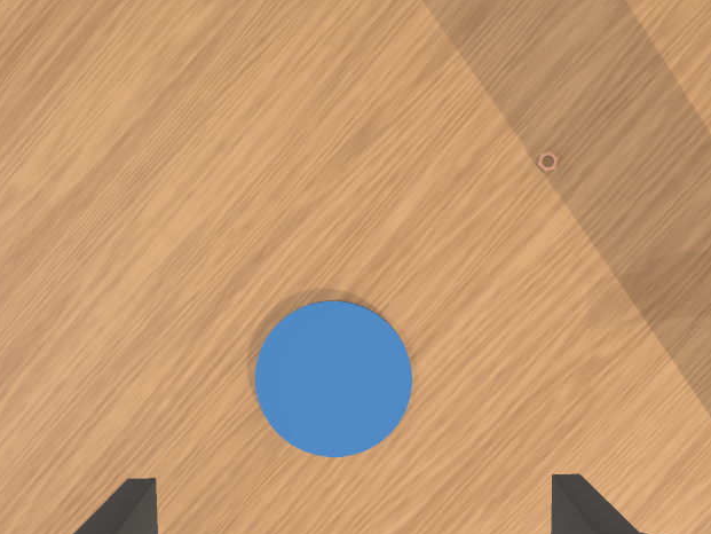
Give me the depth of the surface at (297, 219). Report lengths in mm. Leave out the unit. 348
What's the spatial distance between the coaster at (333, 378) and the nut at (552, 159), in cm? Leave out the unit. 17.0
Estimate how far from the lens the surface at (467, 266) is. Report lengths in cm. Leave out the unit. 34.6
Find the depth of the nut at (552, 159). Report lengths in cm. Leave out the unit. 33.9
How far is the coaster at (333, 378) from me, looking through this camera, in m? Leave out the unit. 0.348
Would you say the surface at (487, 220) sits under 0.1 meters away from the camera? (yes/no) no
